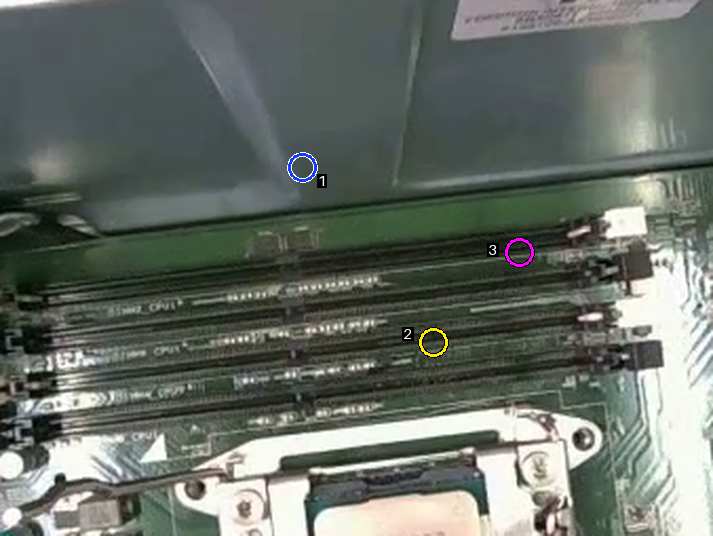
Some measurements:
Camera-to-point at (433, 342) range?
201 millimeters.
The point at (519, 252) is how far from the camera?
202 millimeters.
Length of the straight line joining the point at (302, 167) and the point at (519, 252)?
63 millimeters.
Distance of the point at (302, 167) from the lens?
168 millimeters.
